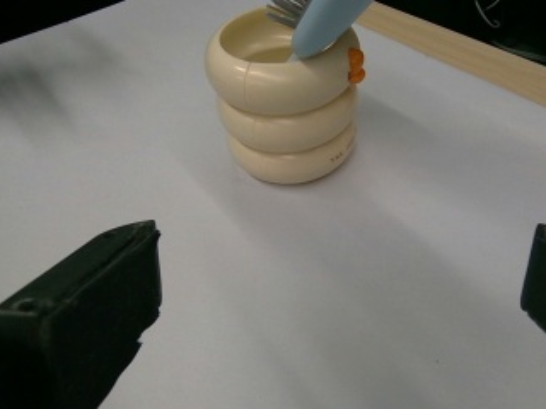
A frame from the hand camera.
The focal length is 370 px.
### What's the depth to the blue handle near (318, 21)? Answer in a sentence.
In this image, the depth of the blue handle near (318, 21) is roughly 7.1 inches.

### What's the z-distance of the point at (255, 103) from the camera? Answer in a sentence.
Seen from the camera, the point at (255, 103) lies at a depth of 8.9 inches.

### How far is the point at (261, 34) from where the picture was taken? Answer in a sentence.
The point at (261, 34) appears at a camera distance of 10.7 inches.

